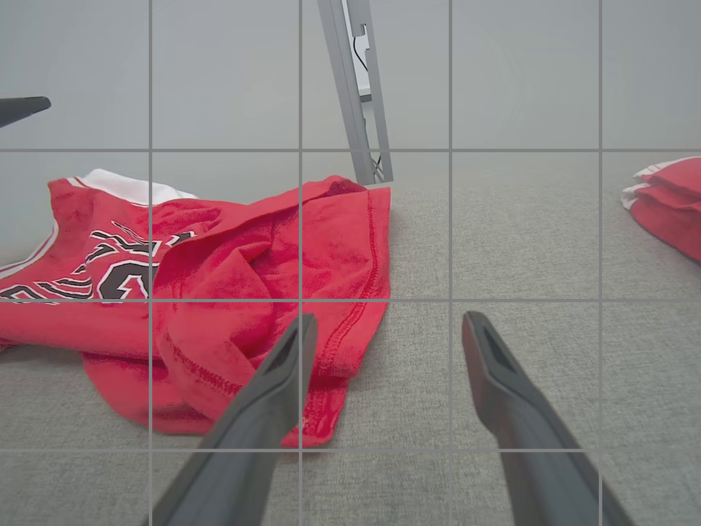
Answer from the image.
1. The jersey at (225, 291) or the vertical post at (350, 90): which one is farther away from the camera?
the vertical post
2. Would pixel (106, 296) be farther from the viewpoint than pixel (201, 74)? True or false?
false
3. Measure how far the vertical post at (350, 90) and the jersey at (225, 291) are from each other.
approximately 53.3 centimeters
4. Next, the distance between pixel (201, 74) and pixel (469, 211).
approximately 53.7 centimeters
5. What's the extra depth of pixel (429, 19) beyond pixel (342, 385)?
approximately 39.7 centimeters
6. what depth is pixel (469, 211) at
approximately 29.0 centimeters
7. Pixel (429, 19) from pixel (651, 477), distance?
approximately 63.2 centimeters
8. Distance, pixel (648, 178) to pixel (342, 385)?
approximately 25.6 centimeters
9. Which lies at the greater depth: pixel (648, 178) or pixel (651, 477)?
pixel (648, 178)
